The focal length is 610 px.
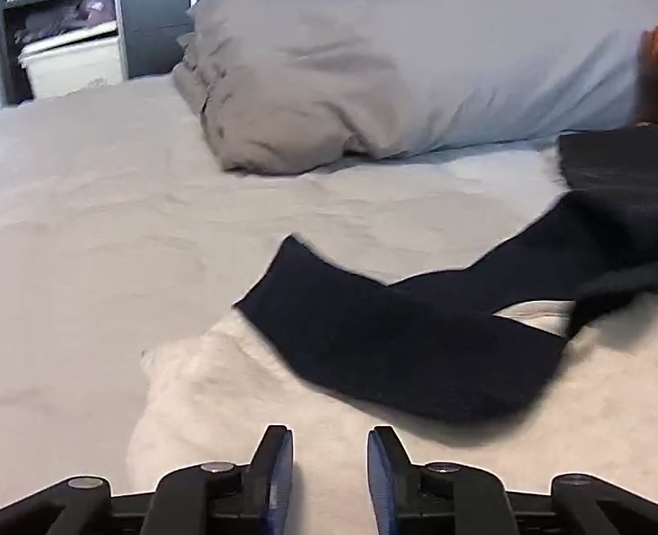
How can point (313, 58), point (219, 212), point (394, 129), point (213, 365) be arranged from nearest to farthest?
point (213, 365) < point (219, 212) < point (394, 129) < point (313, 58)

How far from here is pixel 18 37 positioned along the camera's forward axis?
85.84 inches

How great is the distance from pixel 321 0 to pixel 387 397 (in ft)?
3.055

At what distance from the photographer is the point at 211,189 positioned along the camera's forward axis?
23.07 inches

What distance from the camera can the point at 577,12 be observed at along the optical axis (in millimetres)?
665

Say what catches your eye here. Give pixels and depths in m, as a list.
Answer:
- white sweatshirt (655, 406): 0.162 m
- grey pillow (411, 73): 0.623 m

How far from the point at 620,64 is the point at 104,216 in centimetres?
60.4

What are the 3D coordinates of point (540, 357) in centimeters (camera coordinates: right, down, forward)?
(6.4, 2.7, 17.4)

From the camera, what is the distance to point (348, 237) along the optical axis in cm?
46.2

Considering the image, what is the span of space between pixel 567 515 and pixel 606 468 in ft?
0.258

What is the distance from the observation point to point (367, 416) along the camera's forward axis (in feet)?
0.573

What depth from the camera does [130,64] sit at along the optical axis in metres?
2.216

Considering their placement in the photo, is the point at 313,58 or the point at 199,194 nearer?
the point at 199,194

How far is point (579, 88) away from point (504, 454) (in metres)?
0.601

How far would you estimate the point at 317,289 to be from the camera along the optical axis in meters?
0.212

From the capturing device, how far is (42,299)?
1.288 feet

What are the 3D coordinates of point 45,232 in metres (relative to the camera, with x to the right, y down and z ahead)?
(-0.258, -0.034, 0.511)

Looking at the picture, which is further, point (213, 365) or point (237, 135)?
point (237, 135)
